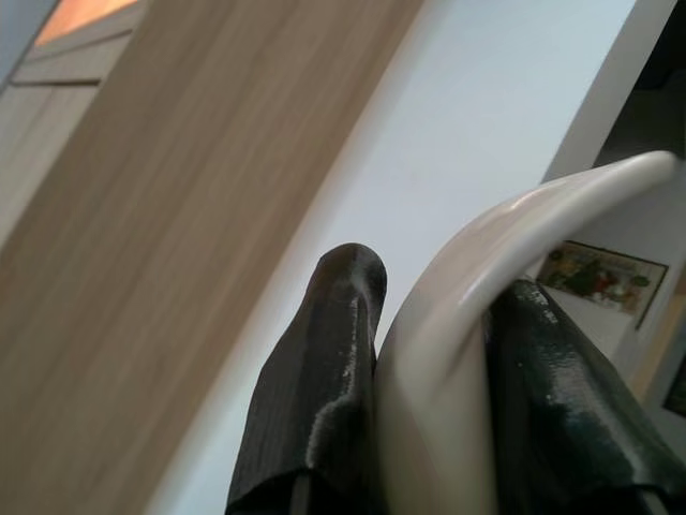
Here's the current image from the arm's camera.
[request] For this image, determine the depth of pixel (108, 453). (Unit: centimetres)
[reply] It's roughly 85.1 cm from the lens.
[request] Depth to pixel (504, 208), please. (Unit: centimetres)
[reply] Around 7.2 cm.
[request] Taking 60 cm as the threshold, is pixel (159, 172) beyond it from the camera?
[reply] yes
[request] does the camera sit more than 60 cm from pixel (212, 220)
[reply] yes
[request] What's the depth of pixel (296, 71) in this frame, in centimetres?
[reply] It's about 87.1 cm away.
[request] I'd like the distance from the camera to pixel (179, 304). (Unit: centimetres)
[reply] Approximately 86.9 cm.
